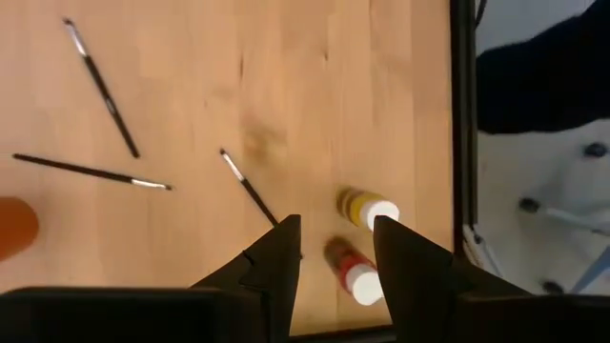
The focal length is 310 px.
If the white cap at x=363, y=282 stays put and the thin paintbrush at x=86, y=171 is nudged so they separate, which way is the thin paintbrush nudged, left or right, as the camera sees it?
Left.
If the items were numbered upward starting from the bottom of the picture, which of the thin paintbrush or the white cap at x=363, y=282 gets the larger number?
The thin paintbrush.
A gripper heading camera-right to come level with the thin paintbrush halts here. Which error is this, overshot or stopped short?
Overshot.
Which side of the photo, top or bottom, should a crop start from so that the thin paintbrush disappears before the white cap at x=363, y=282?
Top.
